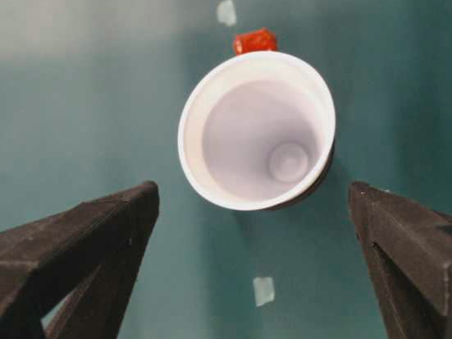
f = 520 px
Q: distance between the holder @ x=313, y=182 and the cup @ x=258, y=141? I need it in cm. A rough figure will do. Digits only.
7
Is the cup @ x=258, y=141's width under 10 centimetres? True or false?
true
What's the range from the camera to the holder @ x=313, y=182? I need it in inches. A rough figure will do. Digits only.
10
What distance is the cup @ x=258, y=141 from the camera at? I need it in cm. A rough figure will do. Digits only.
30
